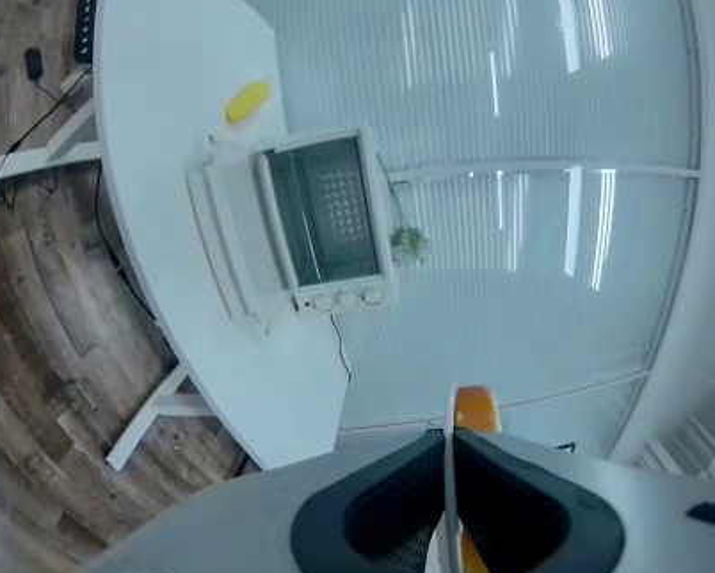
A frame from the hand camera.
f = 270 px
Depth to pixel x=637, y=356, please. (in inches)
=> 35.3 inches
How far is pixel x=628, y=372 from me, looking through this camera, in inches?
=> 37.2 inches
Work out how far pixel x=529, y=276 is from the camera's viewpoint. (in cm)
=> 85.4 centimetres
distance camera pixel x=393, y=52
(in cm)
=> 65.6 centimetres
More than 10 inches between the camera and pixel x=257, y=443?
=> yes
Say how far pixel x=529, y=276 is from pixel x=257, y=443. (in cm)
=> 96.7 centimetres
